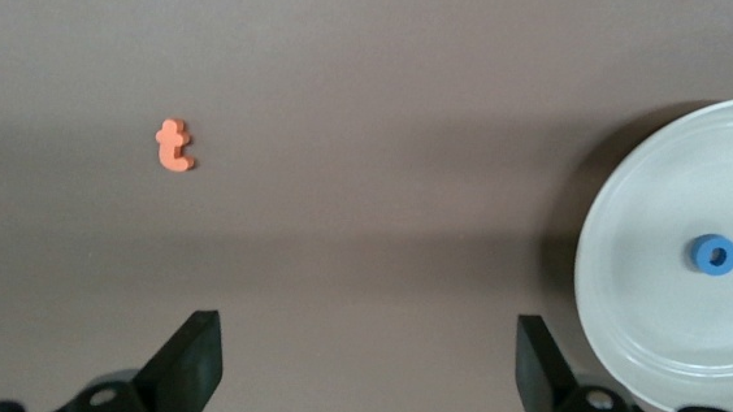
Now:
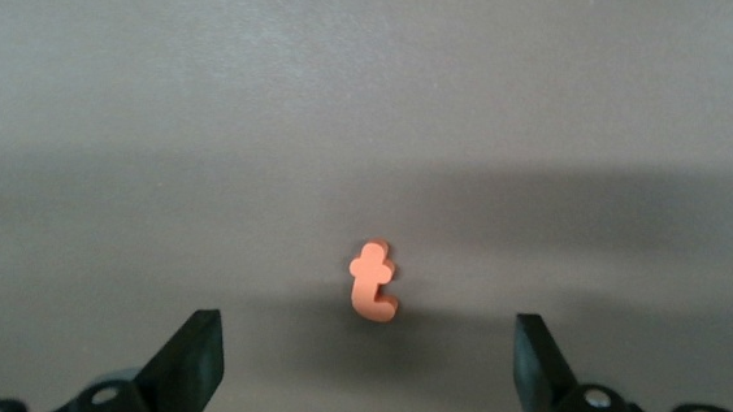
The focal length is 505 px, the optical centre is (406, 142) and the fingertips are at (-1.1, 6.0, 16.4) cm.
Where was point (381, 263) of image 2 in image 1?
[176, 133]
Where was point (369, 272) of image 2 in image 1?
[169, 139]
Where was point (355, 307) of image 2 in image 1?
[161, 162]
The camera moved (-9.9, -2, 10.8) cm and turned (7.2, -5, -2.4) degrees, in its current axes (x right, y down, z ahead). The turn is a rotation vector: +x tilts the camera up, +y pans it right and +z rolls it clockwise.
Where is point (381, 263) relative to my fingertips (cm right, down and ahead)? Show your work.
In image 1: (176, 133)
Lens distortion: small
Without the rotation = (176, 133) rotated by (-7.2, 5, 2.4) degrees = (226, 187)
Shift in x = 226 - 381 = -155 px
Pixels from centre = 226 - 406 = -180 px
Depth = (focal length × move right - pixels from centre × move ahead) / shift = (505 × (-9.9) - (-180) × 10.8) / (-155) = (-4999.5 - (-1944)) / (-155) = -3055.5 / (-155) = 19.7 cm
Right of the camera = (x - centre x) × depth / focal length = (381 - 406) × 19.7 / 505 = -1.0 cm
Down from the camera = (y - centre y) × depth / focal length = (263 - 142) × 19.7 / 505 = 4.7 cm
From the fingertips = (right, down, depth) - fingertips = (-1.0, 4.7, 19.7) - (-1.1, 6.0, 16.4) = (0.1, -1.3, 3.3) cm
If I closed now, would that point be between the fingertips? no
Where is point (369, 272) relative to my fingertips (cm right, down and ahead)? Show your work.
In image 1: (169, 139)
Lens distortion: small
Without the rotation = (169, 139) rotated by (-7.2, 5, 2.4) degrees = (219, 193)
Shift in x = 219 - 369 = -150 px
Pixels from centre = 219 - 406 = -187 px
Depth = (focal length × move right - pixels from centre × move ahead) / shift = (505 × (-9.9) - (-187) × 10.8) / (-150) = (-4999.5 - (-2019.6)) / (-150) = -2979.9 / (-150) = 19.9 cm
Right of the camera = (x - centre x) × depth / focal length = (369 - 406) × 19.9 / 505 = -1.5 cm
Down from the camera = (y - centre y) × depth / focal length = (272 - 142) × 19.9 / 505 = 5.1 cm
From the fingertips = (right, down, depth) - fingertips = (-1.5, 5.1, 19.9) - (-1.1, 6.0, 16.4) = (-0.4, -0.9, 3.5) cm
If I closed now, would that point be between the fingertips? no
